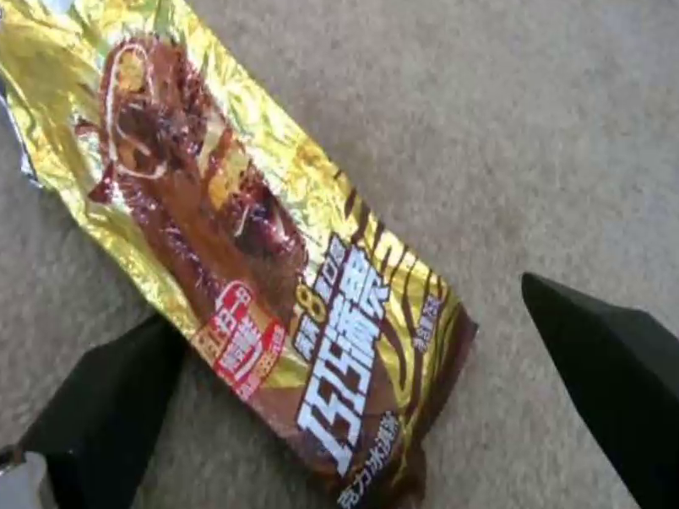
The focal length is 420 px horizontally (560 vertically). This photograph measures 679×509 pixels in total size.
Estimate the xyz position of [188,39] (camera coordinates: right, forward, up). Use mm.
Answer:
(-50, 135, 53)

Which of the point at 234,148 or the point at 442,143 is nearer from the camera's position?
the point at 234,148

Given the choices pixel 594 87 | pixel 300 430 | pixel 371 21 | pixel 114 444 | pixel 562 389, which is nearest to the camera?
pixel 114 444

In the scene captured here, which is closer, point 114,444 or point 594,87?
point 114,444

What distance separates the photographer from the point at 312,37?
19.4 centimetres

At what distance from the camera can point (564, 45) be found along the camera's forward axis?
0.275 m

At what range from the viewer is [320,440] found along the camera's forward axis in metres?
0.110

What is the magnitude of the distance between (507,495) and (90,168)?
0.150 metres

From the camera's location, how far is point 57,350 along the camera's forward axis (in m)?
0.108

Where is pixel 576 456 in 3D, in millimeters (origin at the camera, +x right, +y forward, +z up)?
(86, 154, -55)

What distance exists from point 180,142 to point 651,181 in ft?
0.846

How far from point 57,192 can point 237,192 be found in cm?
4.9

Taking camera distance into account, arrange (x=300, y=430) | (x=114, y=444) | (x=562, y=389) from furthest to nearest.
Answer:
(x=562, y=389) > (x=300, y=430) > (x=114, y=444)

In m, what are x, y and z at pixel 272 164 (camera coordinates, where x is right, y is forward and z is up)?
(-0.021, 0.131, 0.021)

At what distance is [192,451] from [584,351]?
10.1 centimetres

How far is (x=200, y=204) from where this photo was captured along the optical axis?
4.78 inches

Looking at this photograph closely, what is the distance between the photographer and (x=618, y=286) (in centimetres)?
19.9

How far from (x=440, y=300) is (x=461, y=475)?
1.69 inches

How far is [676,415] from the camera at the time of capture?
75mm

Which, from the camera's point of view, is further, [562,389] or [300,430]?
[562,389]

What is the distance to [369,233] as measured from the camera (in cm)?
13.6

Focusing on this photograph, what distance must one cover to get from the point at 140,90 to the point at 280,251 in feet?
0.190

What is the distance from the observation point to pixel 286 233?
12.6cm
